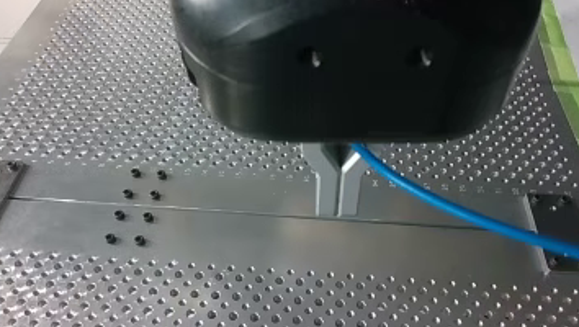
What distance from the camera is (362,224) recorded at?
53.3cm

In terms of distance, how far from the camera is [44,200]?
555 millimetres

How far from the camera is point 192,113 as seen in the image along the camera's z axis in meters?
0.651

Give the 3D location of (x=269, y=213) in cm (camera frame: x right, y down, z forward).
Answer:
(-2.2, 5.5, 54.3)

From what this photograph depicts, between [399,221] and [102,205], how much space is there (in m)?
0.326

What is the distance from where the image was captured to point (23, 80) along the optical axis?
27.22 inches

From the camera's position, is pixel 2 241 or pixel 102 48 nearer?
pixel 2 241

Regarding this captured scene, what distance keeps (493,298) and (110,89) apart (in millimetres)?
537

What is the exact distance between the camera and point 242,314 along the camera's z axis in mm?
463

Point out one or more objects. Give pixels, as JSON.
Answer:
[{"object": "blue cable", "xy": [475, 213]}]

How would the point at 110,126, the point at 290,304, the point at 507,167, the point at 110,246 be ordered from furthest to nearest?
the point at 110,126
the point at 507,167
the point at 110,246
the point at 290,304

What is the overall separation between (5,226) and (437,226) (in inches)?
18.06

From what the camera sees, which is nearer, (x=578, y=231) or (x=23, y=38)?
(x=578, y=231)

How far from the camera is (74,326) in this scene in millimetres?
458

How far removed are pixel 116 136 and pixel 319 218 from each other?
0.904 ft

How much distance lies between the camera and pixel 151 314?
1.522ft

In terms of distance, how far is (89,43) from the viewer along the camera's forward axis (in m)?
0.751

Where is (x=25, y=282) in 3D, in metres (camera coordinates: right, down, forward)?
(-0.256, 0.115, 0.487)
